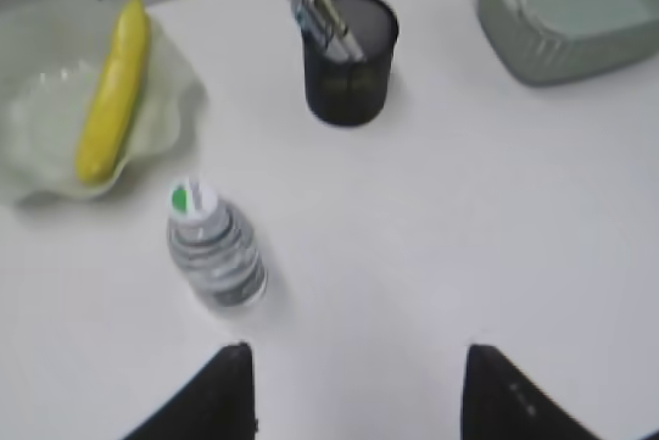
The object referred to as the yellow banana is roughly one hundred sixty-nine millimetres long.
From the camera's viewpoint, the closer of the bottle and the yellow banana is the bottle.
